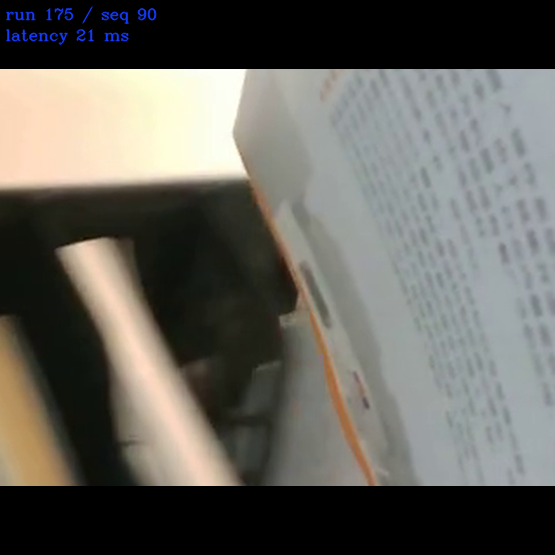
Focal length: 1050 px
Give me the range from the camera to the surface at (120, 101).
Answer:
0.45 m.
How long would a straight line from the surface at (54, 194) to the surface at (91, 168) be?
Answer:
~0.02 m
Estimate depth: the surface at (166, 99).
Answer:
Looks like 0.46 m.
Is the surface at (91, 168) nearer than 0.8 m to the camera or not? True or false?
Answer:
true
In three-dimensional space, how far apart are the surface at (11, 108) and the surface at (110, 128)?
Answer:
Roughly 0.05 m.
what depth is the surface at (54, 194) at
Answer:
About 0.45 m.
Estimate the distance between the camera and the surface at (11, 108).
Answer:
Estimated at 0.42 m.
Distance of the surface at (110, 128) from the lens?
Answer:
Looks like 0.46 m.
